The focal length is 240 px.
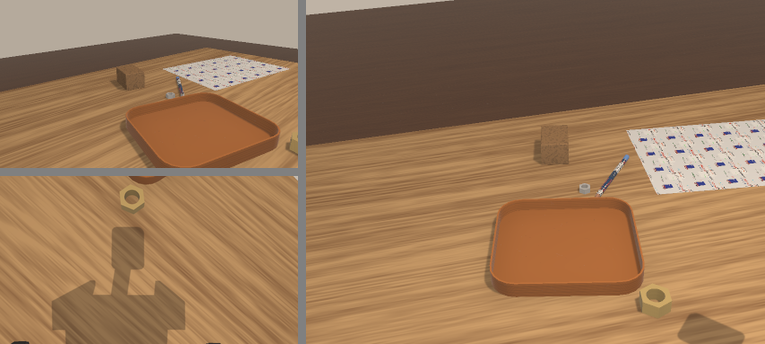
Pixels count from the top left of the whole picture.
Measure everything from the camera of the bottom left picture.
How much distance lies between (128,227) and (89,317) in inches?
5.14

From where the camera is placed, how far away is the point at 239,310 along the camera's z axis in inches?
12.72

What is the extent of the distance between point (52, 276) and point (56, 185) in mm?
128

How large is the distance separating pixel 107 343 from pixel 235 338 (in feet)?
0.555

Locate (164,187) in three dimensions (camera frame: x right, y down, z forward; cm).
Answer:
(2.2, -10.5, 34.6)

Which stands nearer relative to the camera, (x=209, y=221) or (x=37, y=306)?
(x=37, y=306)

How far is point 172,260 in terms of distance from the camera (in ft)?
1.080

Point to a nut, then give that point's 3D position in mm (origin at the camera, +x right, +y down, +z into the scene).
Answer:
[133,192], at (-21, -94, 333)

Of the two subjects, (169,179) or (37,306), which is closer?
(37,306)

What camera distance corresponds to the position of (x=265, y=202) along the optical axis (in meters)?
0.352

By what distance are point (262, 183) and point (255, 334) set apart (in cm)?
21.8

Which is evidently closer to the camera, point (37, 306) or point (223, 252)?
point (37, 306)

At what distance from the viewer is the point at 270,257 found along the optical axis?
0.338 metres

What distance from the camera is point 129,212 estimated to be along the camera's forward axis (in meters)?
0.336

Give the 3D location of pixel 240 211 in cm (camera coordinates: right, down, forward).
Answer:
(13.3, -7.1, 34.7)

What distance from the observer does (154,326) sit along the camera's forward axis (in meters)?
0.313

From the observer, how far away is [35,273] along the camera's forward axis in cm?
31.6

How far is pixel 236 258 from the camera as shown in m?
0.335
